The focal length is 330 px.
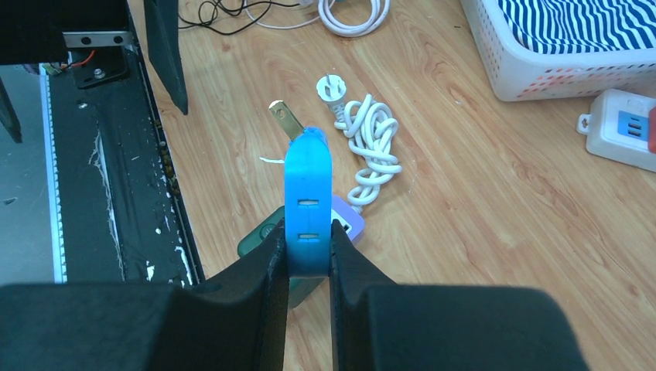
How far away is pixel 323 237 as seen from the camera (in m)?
0.119

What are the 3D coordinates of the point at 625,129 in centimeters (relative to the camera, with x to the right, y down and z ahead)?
(32.4, -5.8, 35.5)

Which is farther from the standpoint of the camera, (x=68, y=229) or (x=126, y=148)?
(x=126, y=148)

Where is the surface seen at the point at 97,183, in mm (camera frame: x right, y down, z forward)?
(-263, 0, 383)

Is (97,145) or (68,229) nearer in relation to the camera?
(68,229)

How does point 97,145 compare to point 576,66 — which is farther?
point 97,145

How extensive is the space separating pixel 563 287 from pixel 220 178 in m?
0.370

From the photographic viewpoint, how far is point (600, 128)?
361 millimetres

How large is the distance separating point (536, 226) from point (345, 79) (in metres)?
0.284

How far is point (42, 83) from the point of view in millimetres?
457

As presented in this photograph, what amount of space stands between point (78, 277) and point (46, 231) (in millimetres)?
73

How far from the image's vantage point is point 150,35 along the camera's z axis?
0.225m

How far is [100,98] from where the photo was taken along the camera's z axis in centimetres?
44.0

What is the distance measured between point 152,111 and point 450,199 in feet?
1.266

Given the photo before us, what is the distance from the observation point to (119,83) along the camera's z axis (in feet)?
1.480

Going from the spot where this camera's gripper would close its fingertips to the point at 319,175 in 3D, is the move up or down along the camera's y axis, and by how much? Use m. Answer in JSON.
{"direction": "up", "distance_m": 0.022}

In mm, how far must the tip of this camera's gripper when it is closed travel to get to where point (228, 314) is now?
106

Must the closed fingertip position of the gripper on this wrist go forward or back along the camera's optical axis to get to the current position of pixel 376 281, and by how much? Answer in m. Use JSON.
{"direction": "back", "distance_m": 0.068}

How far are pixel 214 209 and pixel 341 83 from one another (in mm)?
201

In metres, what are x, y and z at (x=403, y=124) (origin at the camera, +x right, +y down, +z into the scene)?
(0.096, -0.072, 0.406)

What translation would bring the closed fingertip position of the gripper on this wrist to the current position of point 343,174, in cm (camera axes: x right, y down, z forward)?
(2.7, -3.0, 22.9)

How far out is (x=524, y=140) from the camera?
1.278 ft

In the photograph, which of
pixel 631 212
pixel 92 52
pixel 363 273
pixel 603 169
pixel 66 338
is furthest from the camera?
pixel 92 52

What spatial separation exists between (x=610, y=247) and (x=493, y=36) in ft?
0.823

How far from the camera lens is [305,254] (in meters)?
0.119

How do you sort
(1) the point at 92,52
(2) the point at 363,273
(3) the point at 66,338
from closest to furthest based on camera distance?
(3) the point at 66,338 < (2) the point at 363,273 < (1) the point at 92,52

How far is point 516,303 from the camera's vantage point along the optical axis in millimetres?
33
